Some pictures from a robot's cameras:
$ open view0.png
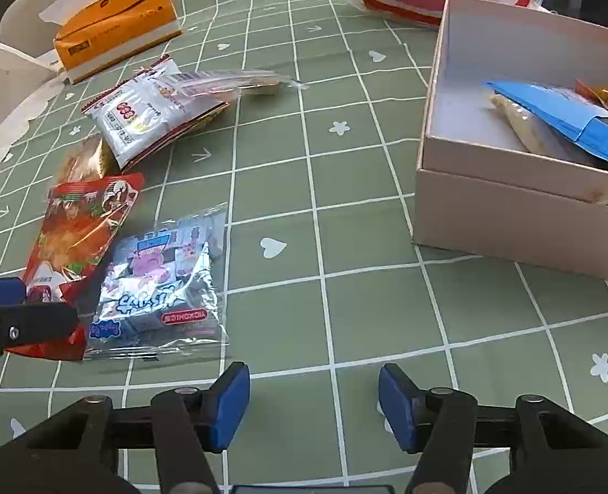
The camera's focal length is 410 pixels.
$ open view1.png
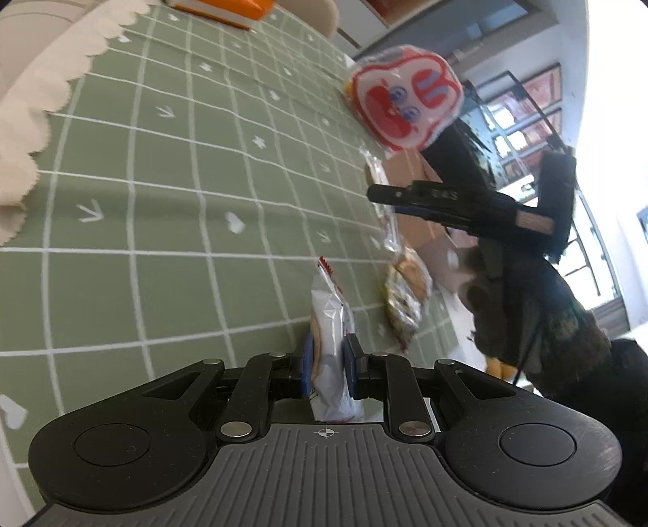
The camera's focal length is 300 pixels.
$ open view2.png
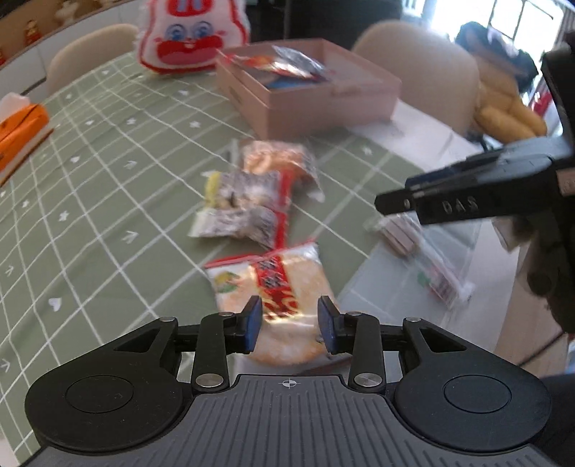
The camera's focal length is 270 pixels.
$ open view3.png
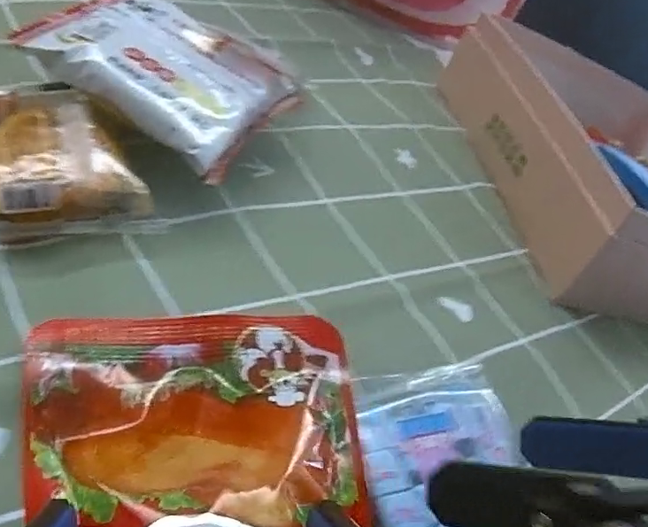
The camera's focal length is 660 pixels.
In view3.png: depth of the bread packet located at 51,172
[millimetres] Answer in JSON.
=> {"value_mm": 212}
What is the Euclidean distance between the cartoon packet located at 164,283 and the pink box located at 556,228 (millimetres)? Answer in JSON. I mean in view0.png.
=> {"value_mm": 191}
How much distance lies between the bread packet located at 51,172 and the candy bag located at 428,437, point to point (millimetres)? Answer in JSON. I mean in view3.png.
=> {"value_mm": 155}
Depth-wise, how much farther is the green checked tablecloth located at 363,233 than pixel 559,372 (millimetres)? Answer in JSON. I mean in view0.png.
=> {"value_mm": 66}
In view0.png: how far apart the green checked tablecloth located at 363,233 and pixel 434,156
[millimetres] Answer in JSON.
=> {"value_mm": 65}
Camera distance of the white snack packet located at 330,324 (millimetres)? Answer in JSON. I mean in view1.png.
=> {"value_mm": 150}
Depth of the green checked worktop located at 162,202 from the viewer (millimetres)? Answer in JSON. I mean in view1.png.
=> {"value_mm": 163}
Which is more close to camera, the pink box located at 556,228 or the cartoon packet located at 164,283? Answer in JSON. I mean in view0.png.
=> {"value": "pink box"}
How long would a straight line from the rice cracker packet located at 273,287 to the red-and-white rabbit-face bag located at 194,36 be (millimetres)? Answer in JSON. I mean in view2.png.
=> {"value_mm": 454}
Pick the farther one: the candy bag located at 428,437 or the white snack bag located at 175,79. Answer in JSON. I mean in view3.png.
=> {"value": "white snack bag"}
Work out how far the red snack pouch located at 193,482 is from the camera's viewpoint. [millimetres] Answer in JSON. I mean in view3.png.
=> {"value_mm": 148}
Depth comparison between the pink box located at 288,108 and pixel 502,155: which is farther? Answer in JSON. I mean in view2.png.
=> {"value": "pink box located at 288,108"}
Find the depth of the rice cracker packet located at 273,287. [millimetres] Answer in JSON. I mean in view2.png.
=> {"value_mm": 162}
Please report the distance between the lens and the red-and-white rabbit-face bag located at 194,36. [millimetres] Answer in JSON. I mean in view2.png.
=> {"value_mm": 351}
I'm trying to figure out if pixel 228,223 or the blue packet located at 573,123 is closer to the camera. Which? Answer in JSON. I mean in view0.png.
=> {"value": "blue packet located at 573,123"}
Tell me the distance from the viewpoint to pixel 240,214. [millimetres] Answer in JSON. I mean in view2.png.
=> {"value_mm": 207}
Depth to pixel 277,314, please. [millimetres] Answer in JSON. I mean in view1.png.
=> {"value_mm": 200}
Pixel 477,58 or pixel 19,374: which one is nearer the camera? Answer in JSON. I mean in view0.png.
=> {"value": "pixel 19,374"}
